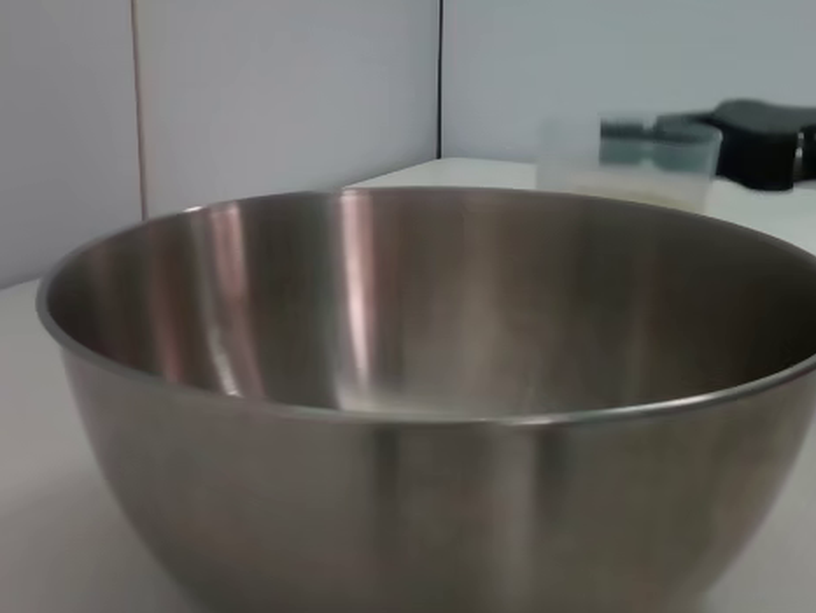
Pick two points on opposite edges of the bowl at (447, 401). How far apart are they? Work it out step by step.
Real size ≈ 16.3 cm
Edges: (81, 417), (811, 417)
Size in the image = 811 − 81 = 730 px
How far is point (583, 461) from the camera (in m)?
0.204
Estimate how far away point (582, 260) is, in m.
0.380
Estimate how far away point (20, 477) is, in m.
0.383
